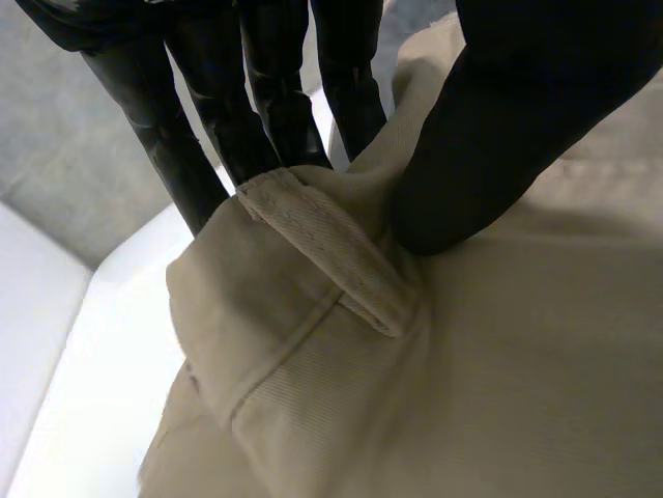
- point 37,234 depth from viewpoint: 530 mm.
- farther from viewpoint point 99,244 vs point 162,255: Point 99,244.
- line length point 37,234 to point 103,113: 183 mm.
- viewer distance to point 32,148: 502 mm.
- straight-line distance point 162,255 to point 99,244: 181 mm.
